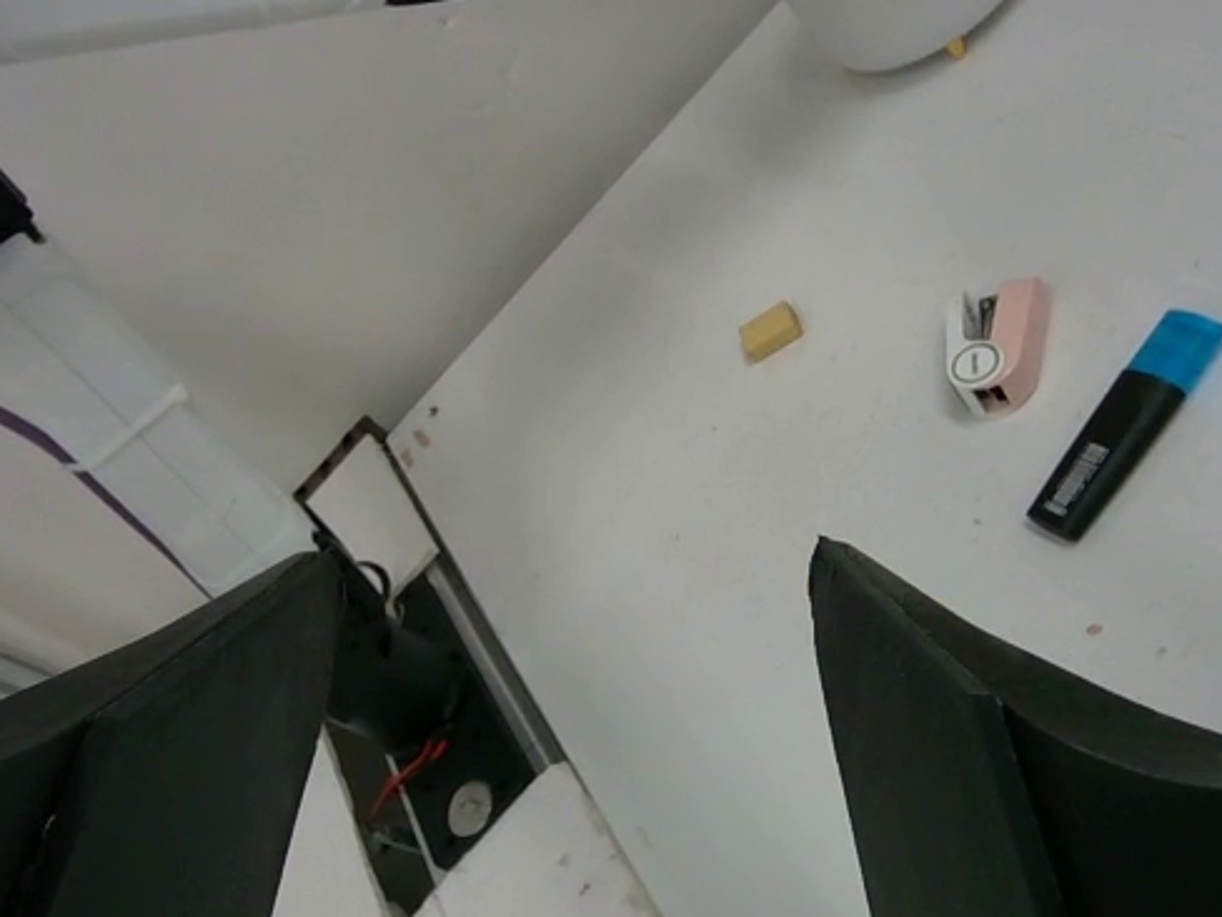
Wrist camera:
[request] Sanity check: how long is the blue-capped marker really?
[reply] approximately 0.107 metres
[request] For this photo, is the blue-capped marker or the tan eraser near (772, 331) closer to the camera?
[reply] the blue-capped marker
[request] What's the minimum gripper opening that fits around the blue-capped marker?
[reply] approximately 0.025 metres
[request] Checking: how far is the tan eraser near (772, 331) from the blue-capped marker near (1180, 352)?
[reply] approximately 0.216 metres
